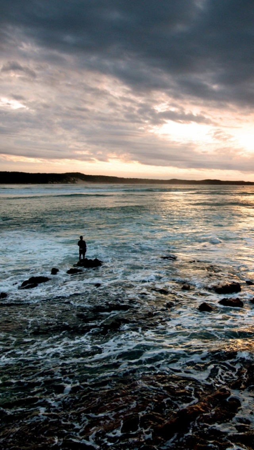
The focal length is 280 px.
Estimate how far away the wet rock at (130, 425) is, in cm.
488.1
